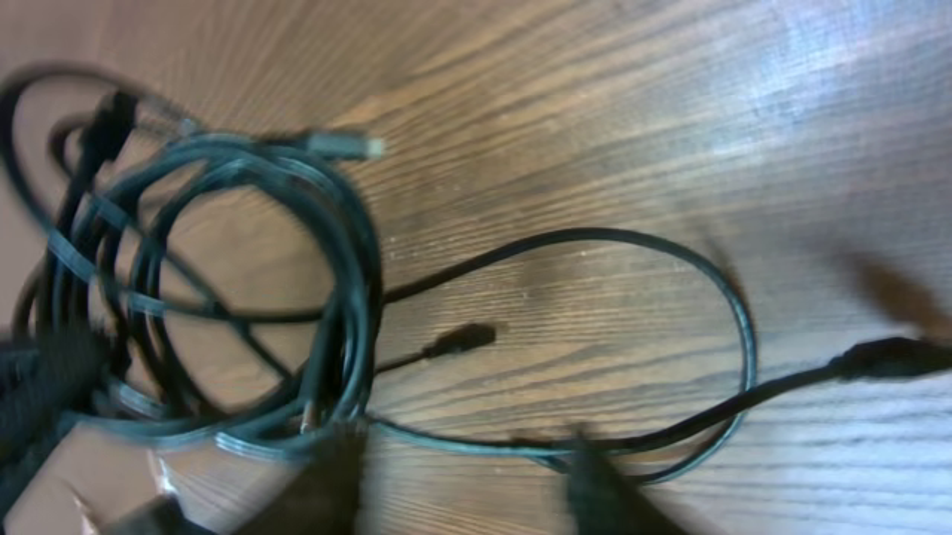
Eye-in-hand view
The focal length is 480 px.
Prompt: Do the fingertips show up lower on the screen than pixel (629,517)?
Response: no

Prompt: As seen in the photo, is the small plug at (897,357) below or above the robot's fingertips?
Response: above

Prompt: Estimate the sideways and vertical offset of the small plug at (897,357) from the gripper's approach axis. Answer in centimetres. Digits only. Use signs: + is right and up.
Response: [15.0, -2.8]

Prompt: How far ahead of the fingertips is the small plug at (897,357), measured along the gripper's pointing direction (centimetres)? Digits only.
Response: 6.9

